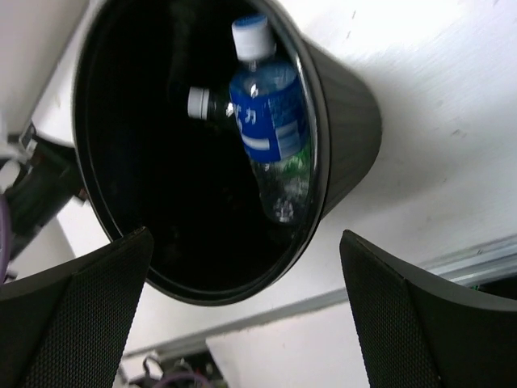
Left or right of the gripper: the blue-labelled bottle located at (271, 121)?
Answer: right
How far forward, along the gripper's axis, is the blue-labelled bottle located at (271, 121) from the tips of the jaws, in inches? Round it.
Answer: 5 inches
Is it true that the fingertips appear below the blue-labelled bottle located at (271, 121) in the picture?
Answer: yes
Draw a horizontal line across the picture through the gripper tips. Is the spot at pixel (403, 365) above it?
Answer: no
